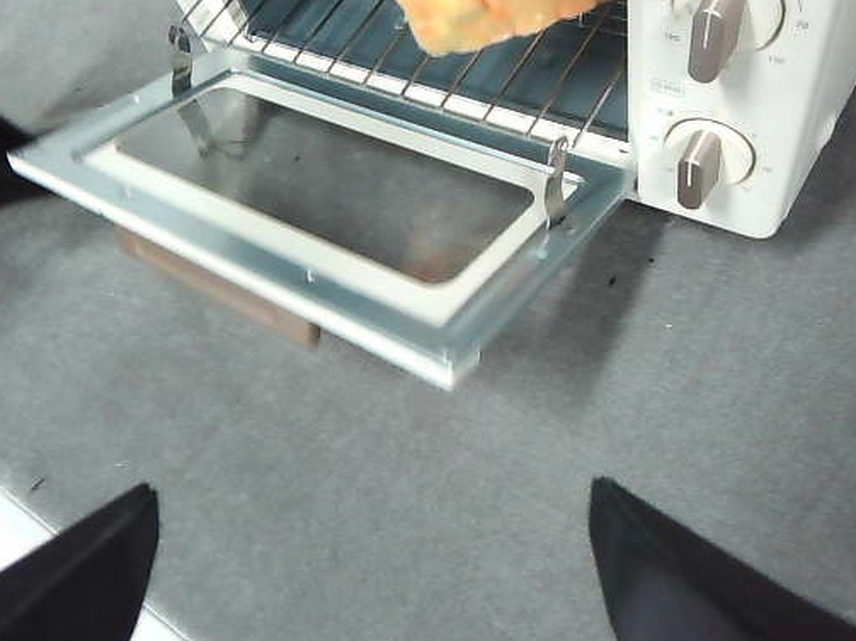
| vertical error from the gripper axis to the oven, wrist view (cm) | up: 4 |
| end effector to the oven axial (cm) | 19 |
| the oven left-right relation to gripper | right |
